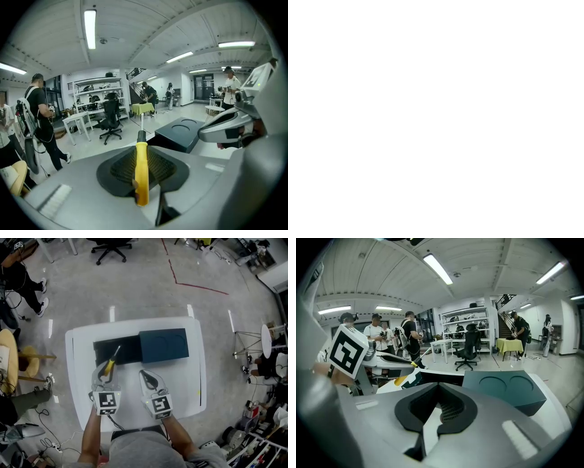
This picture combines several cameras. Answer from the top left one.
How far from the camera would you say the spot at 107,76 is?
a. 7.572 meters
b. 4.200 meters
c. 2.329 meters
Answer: c.
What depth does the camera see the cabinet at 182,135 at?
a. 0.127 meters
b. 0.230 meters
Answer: b.
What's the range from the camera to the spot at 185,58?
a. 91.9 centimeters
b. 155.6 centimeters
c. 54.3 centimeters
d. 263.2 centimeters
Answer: d.
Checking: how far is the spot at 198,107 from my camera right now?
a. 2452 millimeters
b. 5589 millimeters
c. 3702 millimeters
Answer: c.
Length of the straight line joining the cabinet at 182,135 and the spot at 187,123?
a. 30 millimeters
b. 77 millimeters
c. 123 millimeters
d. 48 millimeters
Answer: c.
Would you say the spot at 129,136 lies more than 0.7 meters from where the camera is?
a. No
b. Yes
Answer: b.
